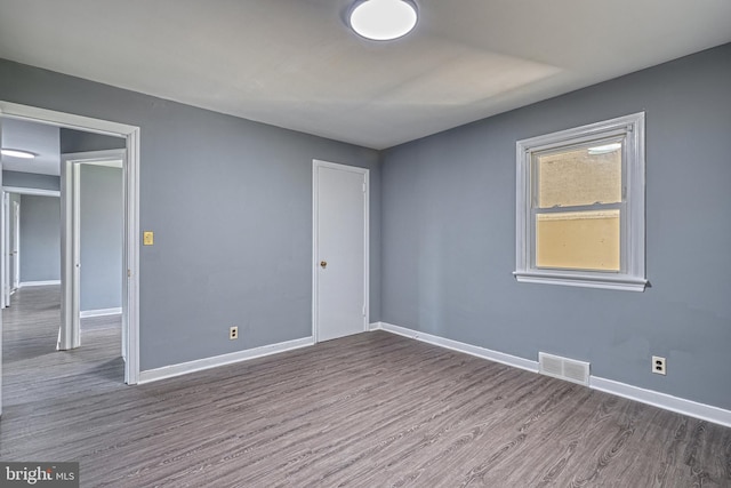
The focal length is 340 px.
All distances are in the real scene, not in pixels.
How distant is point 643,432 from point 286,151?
395 cm

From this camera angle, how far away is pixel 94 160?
386cm

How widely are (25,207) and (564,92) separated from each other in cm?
1221

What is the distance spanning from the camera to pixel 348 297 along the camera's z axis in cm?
457

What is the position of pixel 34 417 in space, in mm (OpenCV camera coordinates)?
(-2313, 1215, 2398)

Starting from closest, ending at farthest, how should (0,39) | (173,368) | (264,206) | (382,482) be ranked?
1. (382,482)
2. (0,39)
3. (173,368)
4. (264,206)

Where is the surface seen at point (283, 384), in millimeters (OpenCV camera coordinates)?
(-714, 1229, 2998)

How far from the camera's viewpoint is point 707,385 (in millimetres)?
2357

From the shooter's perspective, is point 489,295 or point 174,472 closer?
point 174,472

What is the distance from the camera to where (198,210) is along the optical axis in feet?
11.0

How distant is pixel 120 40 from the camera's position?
2.19 meters

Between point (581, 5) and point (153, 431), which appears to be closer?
point (581, 5)

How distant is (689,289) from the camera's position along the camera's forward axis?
7.95ft

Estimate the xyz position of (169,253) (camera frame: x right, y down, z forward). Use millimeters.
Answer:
(-1813, 85, 3174)

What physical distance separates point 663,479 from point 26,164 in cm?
890

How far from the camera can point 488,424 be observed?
2.34 m

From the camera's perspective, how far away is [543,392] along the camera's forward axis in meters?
2.82

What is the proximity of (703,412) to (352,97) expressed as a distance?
3552 millimetres

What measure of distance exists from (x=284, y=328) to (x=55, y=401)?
197 cm

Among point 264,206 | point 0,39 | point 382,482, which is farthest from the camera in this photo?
point 264,206

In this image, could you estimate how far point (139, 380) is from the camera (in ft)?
9.82

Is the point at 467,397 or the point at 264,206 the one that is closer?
the point at 467,397

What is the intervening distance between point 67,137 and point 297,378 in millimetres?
3757
